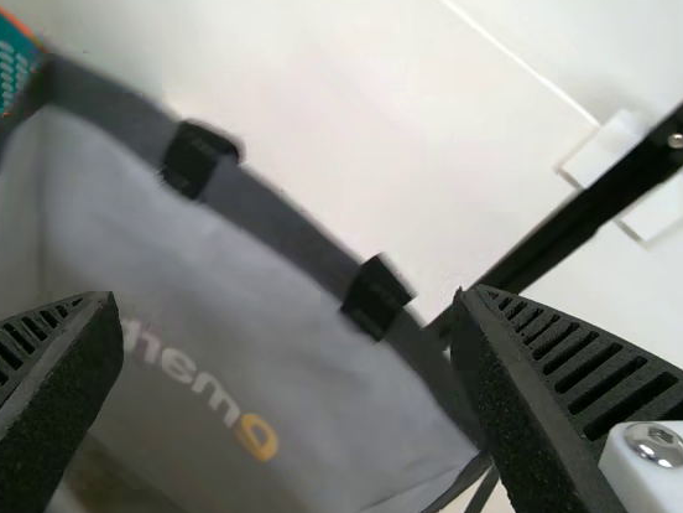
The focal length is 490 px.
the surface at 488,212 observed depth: 54 centimeters
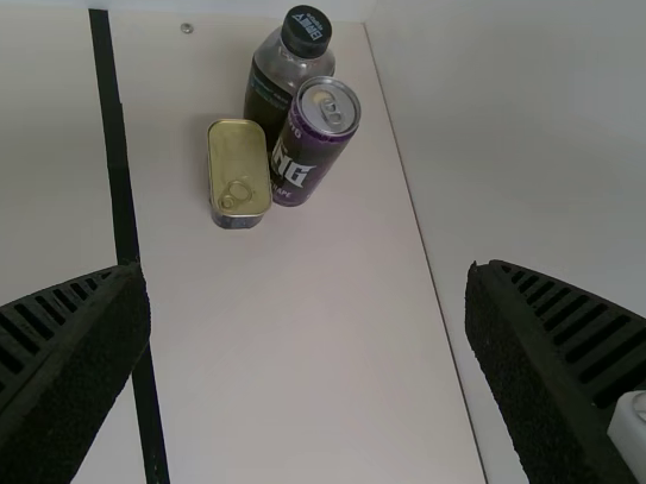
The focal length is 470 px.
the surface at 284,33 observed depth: 38 centimeters
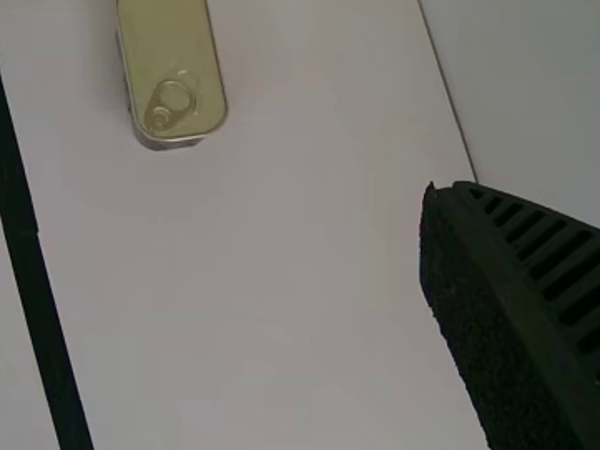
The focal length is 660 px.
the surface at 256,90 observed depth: 44 centimeters
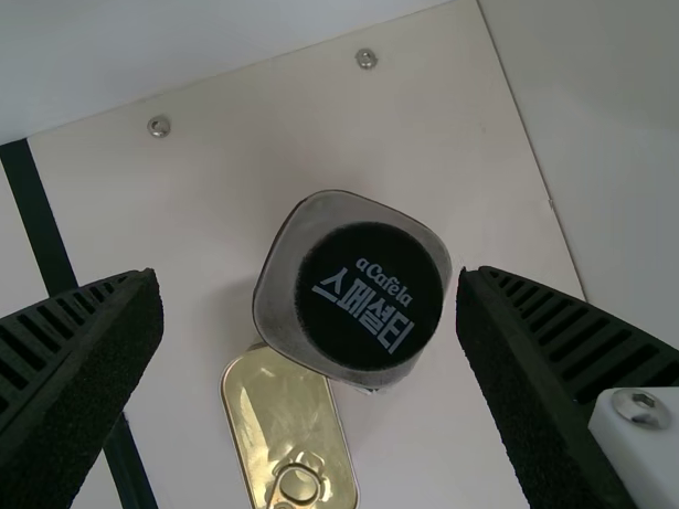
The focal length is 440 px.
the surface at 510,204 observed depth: 28 centimeters
